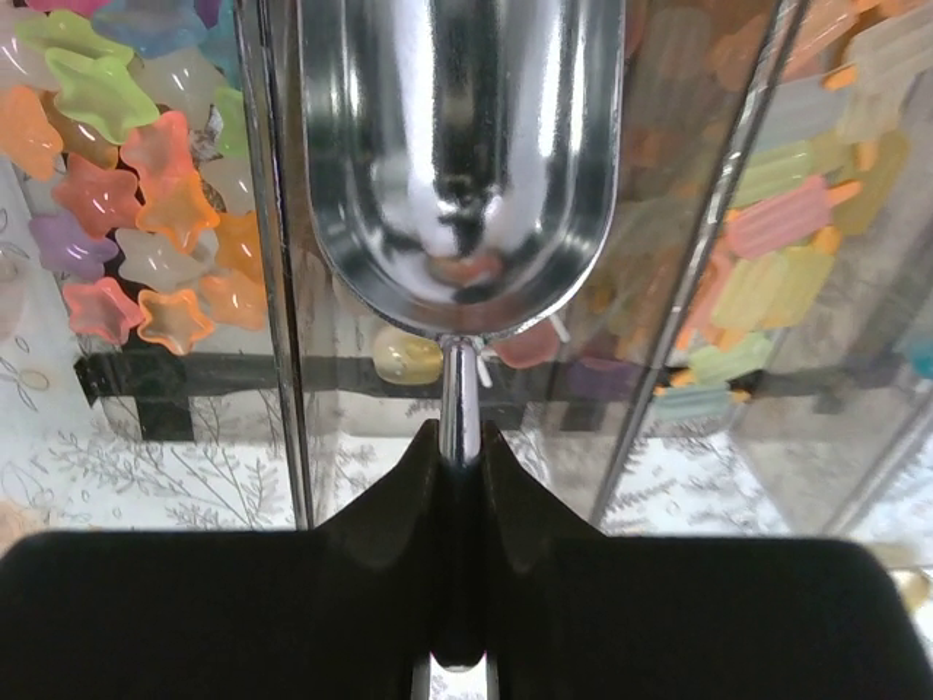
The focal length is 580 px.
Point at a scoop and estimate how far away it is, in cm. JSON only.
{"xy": [461, 117], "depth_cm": 11.3}
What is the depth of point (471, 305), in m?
0.122
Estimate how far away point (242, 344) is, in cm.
18.4
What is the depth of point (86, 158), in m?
0.138
